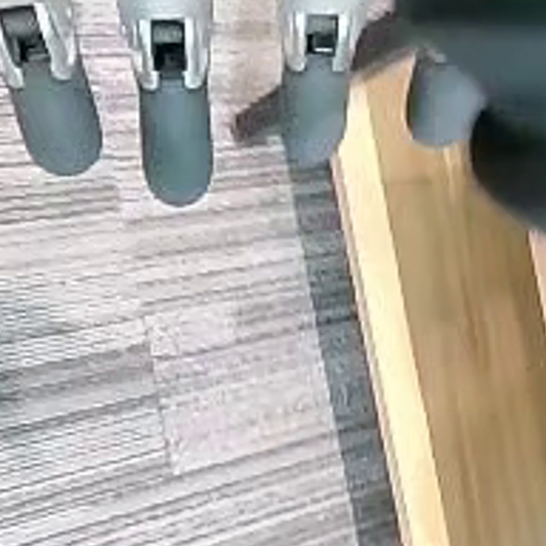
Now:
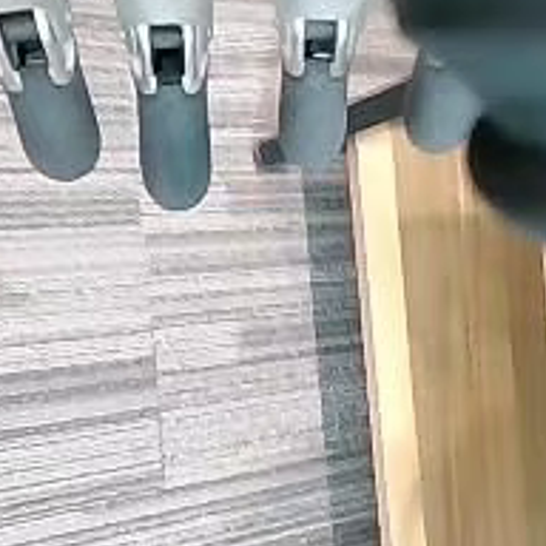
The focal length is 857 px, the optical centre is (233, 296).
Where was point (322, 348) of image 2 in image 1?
[322, 320]
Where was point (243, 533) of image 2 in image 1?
[257, 514]
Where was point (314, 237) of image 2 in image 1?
[303, 207]
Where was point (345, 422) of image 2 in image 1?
[353, 393]
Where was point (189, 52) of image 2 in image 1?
on the gripper
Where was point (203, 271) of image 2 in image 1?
[191, 252]
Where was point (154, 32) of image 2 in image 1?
on the gripper
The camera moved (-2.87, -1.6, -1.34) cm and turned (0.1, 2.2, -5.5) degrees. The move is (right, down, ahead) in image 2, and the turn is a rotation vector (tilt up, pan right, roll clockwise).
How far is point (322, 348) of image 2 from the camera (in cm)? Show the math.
Match in image 1: (322, 320)
Lens distortion: small
Corrected for the turn = (322, 320) rotated by (-0.1, -2.2, 5.5) degrees = (286, 328)
Shift in x = 286 − 322 = -36 px
Pixels from centre = 286 − 233 = 53 px
Depth = (focal length × move right − pixels from centre × move ahead) / shift = (857 × (-2.87) − 53 × (-1.34)) / (-36) = (-2459.59 − (-71.02)) / (-36) = -2388.57 / (-36) = 66.3 cm
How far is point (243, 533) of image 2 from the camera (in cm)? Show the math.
Match in image 1: (257, 514)
Lens distortion: small
Corrected for the turn = (257, 514) rotated by (-0.1, -2.2, 5.5) degrees = (203, 515)
Shift in x = 203 − 243 = -40 px
Pixels from centre = 203 − 233 = -30 px
Depth = (focal length × move right − pixels from centre × move ahead) / shift = (857 × (-2.87) − (-30) × (-1.34)) / (-40) = (-2459.59 − 40.2) / (-40) = -2499.79 / (-40) = 62.5 cm
